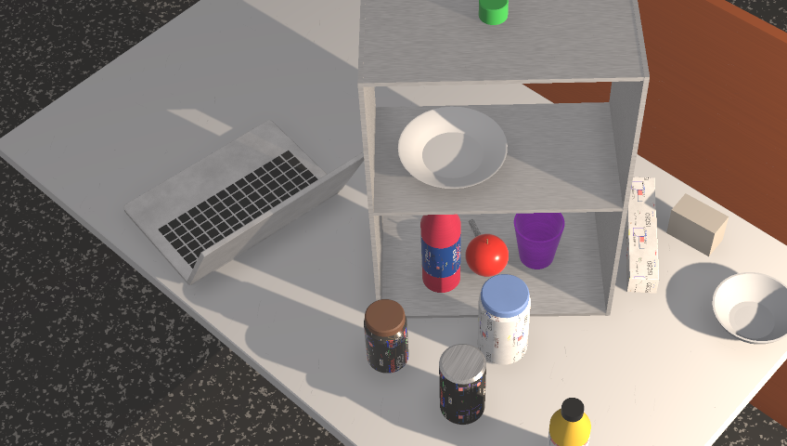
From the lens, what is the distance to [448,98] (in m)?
2.276

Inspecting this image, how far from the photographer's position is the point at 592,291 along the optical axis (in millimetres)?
2002

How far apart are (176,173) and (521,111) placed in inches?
25.05

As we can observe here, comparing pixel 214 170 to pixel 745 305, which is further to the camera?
pixel 214 170

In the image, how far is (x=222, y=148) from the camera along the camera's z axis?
220.9cm

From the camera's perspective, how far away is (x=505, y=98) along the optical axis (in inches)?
89.41

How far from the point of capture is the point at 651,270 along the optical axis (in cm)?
198.5

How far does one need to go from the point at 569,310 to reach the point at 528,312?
14.9 cm

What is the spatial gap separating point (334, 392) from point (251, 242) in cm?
29.1

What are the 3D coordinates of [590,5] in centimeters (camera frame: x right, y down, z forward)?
(25.3, -28.0, 165.7)

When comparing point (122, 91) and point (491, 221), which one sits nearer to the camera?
point (491, 221)

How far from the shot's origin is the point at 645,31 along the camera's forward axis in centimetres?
222.0

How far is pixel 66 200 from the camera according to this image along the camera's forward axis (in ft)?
7.106

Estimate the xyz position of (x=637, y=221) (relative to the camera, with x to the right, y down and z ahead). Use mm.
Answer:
(386, -2, 2045)

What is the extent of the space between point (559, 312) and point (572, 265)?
0.093 m

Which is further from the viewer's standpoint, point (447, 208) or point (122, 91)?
point (122, 91)

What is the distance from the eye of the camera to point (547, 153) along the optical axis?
184.2 centimetres
